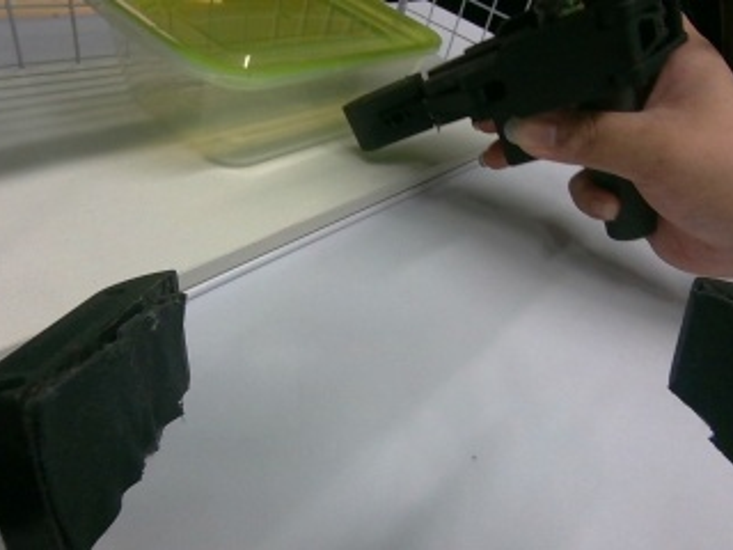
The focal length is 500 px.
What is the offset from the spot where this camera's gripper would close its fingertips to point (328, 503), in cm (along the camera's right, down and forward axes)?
(-2.4, 5.8, 2.9)

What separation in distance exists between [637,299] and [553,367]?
0.083m

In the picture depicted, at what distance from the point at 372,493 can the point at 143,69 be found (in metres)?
0.196

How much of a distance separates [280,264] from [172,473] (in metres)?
0.092

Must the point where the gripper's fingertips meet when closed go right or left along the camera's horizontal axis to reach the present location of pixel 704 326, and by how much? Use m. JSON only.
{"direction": "right", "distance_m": 0.043}

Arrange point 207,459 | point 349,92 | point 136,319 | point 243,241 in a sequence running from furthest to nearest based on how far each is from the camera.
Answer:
1. point 349,92
2. point 243,241
3. point 207,459
4. point 136,319

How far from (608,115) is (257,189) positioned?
148 millimetres

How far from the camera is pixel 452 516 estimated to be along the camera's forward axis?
0.148 meters

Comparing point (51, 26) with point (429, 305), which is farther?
point (51, 26)

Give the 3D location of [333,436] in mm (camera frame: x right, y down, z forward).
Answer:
(-10, 51, 157)

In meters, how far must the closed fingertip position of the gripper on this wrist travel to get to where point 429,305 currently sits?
0.098

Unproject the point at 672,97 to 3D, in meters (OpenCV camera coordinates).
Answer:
(0.121, -0.070, 0.191)

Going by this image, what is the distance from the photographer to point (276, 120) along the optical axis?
0.236m

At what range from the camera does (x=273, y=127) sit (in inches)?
9.32

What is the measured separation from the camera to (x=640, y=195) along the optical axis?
216 mm

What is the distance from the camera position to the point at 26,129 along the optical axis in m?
0.207

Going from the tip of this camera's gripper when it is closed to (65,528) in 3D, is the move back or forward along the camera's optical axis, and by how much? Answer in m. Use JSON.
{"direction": "back", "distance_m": 0.055}

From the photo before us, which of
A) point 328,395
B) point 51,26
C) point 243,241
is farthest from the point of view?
point 51,26

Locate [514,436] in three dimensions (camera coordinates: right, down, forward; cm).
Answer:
(5.2, 5.7, 17.3)

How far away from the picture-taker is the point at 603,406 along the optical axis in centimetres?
19.2

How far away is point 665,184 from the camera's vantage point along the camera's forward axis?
194 millimetres

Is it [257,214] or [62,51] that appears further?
[62,51]

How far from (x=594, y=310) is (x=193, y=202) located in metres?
0.186

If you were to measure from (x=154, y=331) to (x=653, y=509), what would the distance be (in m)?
0.172

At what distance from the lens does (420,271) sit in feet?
0.737

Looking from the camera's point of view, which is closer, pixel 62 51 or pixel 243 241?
pixel 243 241

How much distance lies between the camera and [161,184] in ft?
0.665
